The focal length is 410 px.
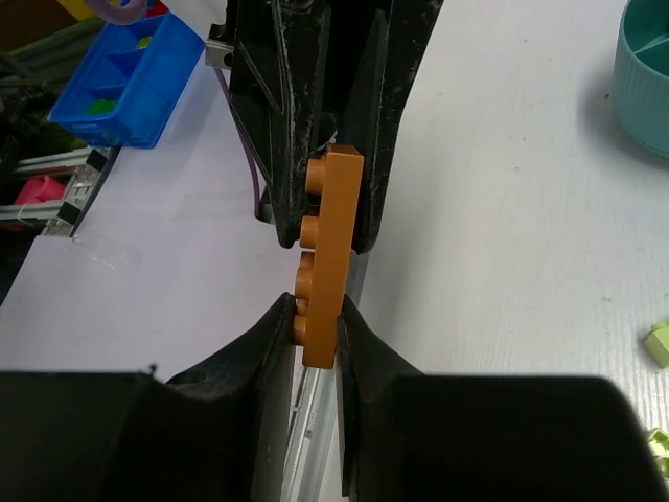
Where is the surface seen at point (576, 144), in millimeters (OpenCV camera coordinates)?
(221, -103, 370)

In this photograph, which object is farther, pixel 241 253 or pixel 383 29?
pixel 241 253

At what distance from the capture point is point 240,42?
0.145 meters

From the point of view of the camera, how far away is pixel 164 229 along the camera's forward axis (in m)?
0.582

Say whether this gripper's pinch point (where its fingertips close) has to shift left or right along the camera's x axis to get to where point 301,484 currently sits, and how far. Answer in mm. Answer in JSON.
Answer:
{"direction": "left", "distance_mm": 23}

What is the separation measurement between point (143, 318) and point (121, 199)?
252 mm

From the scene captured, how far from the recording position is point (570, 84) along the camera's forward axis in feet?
1.310

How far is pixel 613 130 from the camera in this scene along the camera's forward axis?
0.361 m

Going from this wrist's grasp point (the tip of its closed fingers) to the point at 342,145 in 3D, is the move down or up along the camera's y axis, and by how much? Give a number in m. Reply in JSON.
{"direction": "up", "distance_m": 0.051}

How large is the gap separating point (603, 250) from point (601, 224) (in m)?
0.024

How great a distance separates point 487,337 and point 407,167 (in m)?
0.201

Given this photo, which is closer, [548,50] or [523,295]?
[523,295]

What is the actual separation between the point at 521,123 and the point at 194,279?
1.338ft

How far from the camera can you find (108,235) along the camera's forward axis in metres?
0.639

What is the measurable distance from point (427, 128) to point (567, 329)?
0.843 feet

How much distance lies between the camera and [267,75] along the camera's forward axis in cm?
14.4

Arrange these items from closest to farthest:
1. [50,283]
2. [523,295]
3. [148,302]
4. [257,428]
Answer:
[257,428]
[523,295]
[148,302]
[50,283]

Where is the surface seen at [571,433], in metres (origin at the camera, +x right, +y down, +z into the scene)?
(0.018, 0.014, 0.032)

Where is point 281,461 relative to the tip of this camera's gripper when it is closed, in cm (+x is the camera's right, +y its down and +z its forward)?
(-0.7, 3.3, -5.1)

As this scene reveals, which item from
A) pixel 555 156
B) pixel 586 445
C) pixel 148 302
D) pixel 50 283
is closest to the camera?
pixel 586 445

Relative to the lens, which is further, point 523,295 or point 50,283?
point 50,283

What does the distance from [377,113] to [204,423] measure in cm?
10.0

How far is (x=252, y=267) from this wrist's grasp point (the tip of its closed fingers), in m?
0.339

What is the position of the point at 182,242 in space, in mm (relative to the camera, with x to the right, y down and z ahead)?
(-206, -21, 553)

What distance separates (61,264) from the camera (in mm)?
666

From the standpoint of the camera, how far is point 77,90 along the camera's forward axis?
729mm

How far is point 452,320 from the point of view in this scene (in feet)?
1.154
